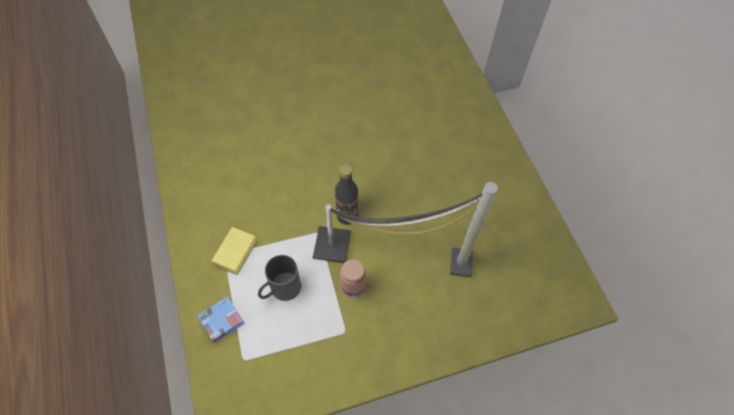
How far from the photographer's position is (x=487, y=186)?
45.27 inches

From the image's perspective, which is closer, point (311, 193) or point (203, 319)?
point (203, 319)

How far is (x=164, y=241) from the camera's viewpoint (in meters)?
2.348

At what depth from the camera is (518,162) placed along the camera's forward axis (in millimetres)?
1647

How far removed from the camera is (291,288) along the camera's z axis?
1.366 m

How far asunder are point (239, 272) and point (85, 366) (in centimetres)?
42.5

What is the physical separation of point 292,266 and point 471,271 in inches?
18.16

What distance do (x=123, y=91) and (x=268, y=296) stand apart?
1.738 metres

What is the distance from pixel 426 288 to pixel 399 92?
66.1 cm

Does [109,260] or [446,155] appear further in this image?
[109,260]

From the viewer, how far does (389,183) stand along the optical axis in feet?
5.268

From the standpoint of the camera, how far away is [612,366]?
212.0 centimetres

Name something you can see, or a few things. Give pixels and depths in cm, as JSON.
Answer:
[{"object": "box", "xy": [221, 320], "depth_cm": 136.9}, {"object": "jar", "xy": [353, 277], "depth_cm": 134.0}, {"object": "mug", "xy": [281, 274], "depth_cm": 145.6}, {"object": "bottle", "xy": [346, 194], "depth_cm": 140.8}]

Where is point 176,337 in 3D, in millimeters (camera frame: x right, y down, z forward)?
(-730, 498, 2149)

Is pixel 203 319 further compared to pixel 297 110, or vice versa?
pixel 297 110

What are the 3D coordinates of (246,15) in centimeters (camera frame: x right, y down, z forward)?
(-41.6, -66.3, 193.4)

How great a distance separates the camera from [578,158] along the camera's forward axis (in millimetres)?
2586

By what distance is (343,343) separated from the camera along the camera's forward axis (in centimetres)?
137.7
